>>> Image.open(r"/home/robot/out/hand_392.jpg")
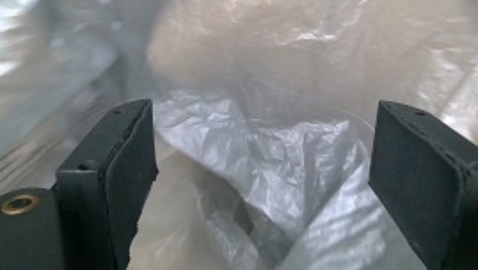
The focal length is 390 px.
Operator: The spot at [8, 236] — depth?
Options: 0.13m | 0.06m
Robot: 0.06m
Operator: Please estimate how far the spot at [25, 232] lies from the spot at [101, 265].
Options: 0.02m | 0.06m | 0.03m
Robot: 0.02m
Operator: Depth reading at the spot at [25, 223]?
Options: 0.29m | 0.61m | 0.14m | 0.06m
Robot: 0.06m
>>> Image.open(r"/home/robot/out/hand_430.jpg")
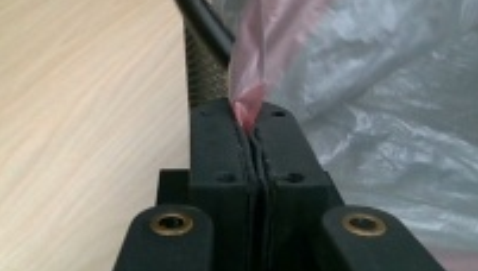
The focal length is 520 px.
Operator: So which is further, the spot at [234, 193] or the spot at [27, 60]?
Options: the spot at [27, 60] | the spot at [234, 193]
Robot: the spot at [27, 60]
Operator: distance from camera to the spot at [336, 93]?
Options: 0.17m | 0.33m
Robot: 0.17m
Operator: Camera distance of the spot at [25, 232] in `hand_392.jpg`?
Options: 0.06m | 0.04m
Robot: 0.06m
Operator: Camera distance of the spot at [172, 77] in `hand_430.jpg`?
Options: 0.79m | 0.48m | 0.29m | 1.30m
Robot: 0.48m
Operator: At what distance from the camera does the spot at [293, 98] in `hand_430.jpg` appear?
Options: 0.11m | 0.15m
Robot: 0.15m
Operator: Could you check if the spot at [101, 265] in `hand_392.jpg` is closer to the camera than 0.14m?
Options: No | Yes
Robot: Yes
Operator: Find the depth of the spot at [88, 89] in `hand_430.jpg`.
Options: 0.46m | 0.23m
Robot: 0.46m
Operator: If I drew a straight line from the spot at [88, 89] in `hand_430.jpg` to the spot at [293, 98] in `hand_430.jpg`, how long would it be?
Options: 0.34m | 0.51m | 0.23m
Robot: 0.34m
